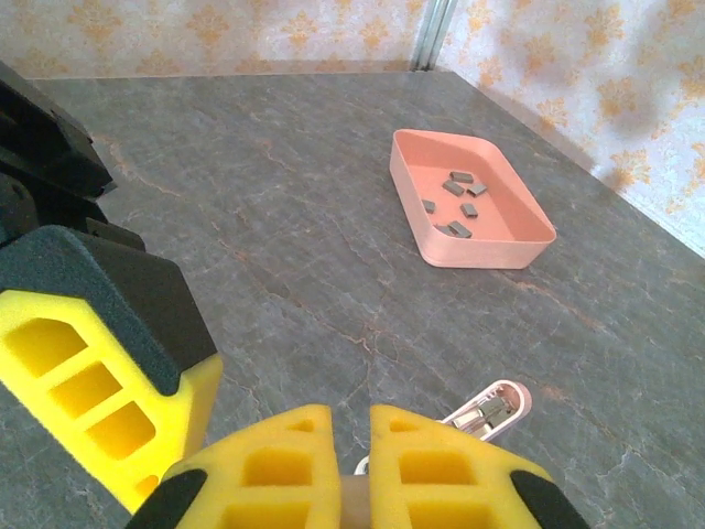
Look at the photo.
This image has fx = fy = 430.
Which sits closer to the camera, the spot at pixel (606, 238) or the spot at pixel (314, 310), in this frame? the spot at pixel (314, 310)
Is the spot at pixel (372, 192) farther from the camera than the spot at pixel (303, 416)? yes
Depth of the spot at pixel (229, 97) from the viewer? about 21 inches
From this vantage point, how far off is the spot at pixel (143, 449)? about 3 inches
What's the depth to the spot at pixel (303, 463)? about 3 inches
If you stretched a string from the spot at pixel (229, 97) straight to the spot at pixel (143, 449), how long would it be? about 21 inches
